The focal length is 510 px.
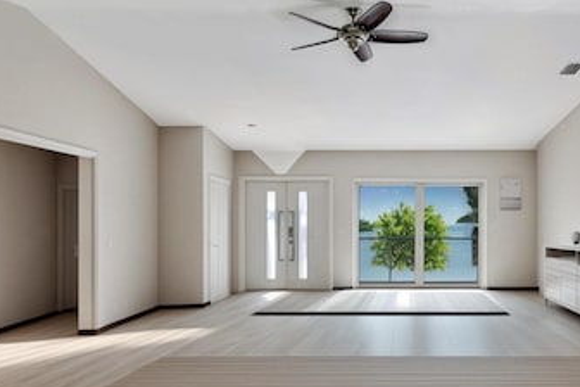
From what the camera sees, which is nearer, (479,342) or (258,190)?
(479,342)

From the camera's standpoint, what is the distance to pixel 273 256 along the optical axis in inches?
354

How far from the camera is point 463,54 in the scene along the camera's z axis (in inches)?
200

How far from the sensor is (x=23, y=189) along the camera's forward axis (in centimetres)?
689

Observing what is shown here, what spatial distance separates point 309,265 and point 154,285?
2620 mm

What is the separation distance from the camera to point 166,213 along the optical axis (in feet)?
25.0

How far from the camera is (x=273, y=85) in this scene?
612cm

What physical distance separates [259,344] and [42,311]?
3510mm

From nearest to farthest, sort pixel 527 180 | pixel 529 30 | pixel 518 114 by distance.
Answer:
pixel 529 30 < pixel 518 114 < pixel 527 180

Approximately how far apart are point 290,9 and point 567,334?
164 inches

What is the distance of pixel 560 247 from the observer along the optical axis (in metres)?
6.01

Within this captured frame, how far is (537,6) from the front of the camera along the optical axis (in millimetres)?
3915

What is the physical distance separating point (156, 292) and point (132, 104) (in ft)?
8.44

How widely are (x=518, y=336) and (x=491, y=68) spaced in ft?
9.46

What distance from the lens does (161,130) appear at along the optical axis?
7.72 metres

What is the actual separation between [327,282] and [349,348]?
4.03 meters

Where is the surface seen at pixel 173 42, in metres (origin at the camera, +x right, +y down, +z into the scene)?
(-1.08, -1.45, 5.28)

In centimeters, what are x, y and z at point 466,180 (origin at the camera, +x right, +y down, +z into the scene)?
(307, -22, 844)

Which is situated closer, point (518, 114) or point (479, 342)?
point (479, 342)

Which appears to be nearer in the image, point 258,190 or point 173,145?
point 173,145

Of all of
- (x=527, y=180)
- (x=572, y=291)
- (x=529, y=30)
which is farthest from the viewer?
(x=527, y=180)

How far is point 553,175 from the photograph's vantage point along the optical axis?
7.34 m

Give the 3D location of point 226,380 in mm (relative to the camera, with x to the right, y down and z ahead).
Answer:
(-446, 1403, 3887)
